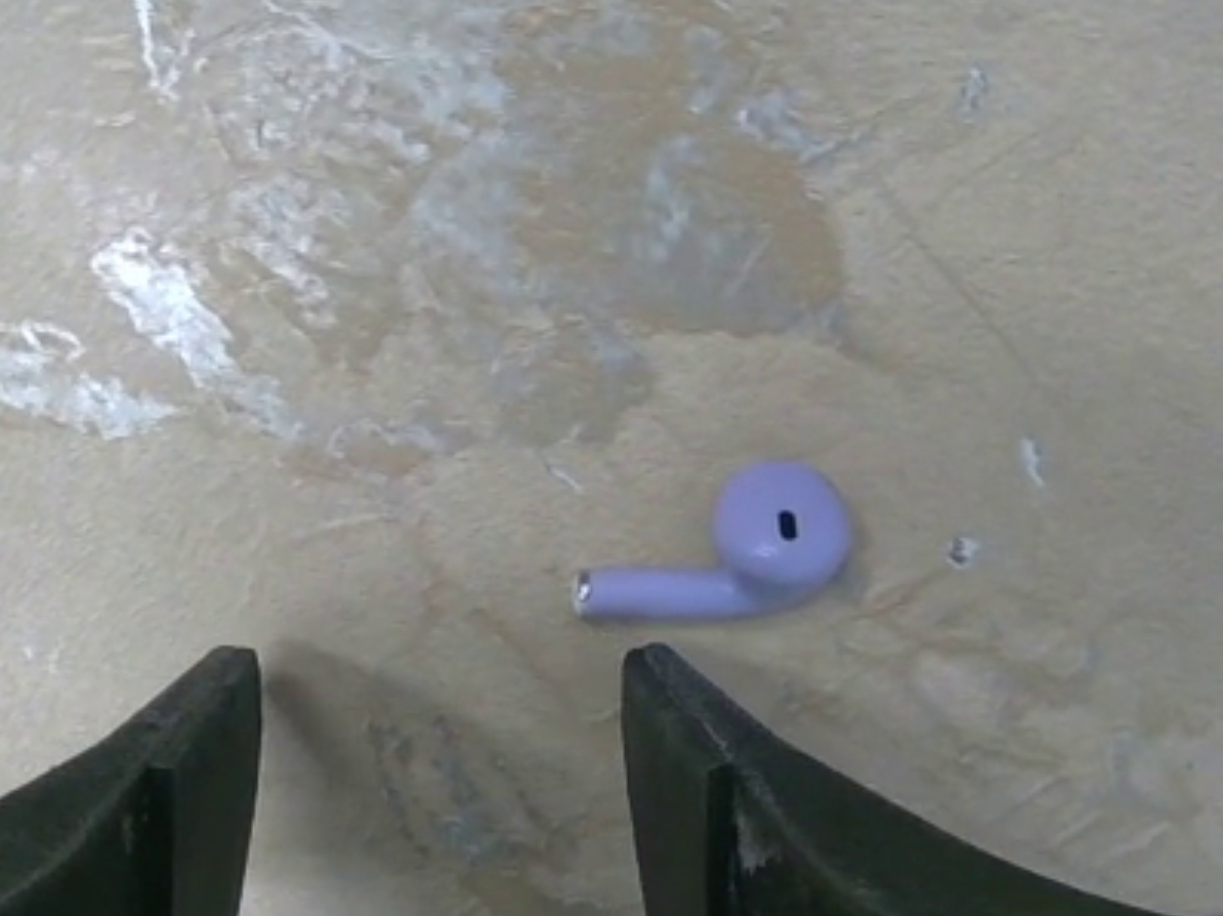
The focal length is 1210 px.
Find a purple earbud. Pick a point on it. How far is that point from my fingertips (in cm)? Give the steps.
Where the fingertips would meet: at (441, 670), depth ≈ 15.0 cm
Purple earbud: at (782, 527), depth ≈ 14.7 cm
Forward = object depth - fingertip depth = 14.7 - 15.0 = -0.3 cm
Right of the fingertips ≈ 4.2 cm
Down from the fingertips ≈ -1.8 cm
Straight-line distance = √(forward² + right² + down²) = √((-0.3)² + 4.2² + (-1.8)²) = 4.6 cm
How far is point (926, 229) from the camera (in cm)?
14.3
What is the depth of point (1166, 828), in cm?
15.0
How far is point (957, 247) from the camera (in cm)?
14.3
